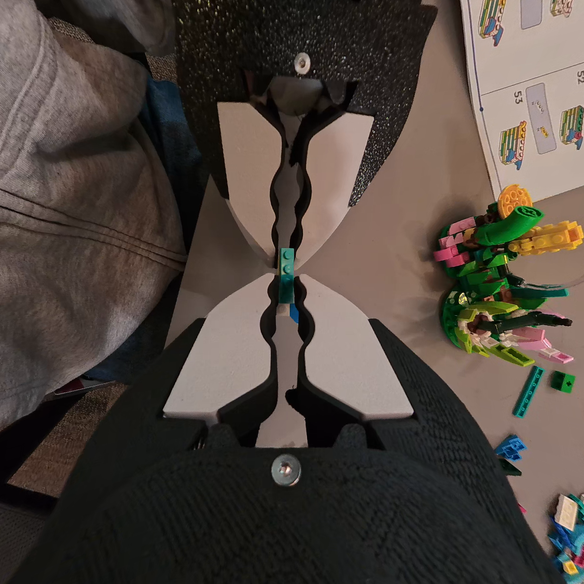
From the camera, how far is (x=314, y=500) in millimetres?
46

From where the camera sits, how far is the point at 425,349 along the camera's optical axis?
8.69 inches

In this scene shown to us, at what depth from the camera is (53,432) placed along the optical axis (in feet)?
2.90

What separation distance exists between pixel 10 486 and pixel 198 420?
32.4cm

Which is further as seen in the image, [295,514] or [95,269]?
[95,269]

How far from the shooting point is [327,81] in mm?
97

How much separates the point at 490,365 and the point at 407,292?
101 mm

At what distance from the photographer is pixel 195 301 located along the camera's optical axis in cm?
20.0

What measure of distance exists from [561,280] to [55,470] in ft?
4.68

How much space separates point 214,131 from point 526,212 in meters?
0.19

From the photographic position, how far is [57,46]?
0.469 ft

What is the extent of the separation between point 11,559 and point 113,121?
0.36 m

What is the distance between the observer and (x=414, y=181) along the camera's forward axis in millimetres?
211

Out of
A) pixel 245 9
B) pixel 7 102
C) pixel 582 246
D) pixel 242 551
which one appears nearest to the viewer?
pixel 242 551

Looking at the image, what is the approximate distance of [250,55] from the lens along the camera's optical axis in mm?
90

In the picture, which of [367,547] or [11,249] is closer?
[367,547]

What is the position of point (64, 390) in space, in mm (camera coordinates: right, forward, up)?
(-310, 340, -134)

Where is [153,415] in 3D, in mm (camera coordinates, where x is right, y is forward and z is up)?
(-35, 63, -31)

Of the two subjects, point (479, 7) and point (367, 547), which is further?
point (479, 7)

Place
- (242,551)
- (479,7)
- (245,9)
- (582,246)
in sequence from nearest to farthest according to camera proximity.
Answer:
(242,551)
(245,9)
(479,7)
(582,246)

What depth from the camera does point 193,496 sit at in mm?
46

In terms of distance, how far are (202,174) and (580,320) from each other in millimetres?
405

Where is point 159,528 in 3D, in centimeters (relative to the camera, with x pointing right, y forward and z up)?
(-2.2, 4.2, -3.9)
